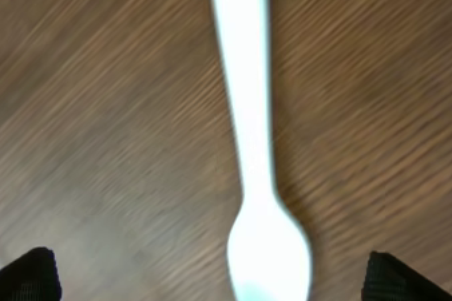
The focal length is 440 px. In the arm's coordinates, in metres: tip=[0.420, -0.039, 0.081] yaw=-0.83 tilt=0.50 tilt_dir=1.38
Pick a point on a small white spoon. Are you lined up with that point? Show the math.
Small white spoon: at (269, 254)
Going straight down, the gripper lands at: (276, 191)
Offset right in the picture ≈ -0.002 m
Offset up in the picture ≈ -0.027 m
Picture right, in the arm's axes = (cos(yaw), sin(yaw)) = (cos(-0.83), sin(-0.83)) = (0.675, -0.738)
Picture up, in the arm's axes = (-sin(yaw), cos(yaw)) = (0.738, 0.675)
Move = offset right * picture right + offset up * picture up = -0.002 * (0.675, -0.738) + (-0.027) * (0.738, 0.675) = (-0.021, -0.017) m
New position = tip + move = (0.420, -0.039) + (-0.021, -0.017) = (0.399, -0.056) m
Length of the move = sqrt((-0.021)^2 + (-0.017)^2) = 0.027 m
Lined up (within 0.02 m)? 0.027 >= 0.02, so no
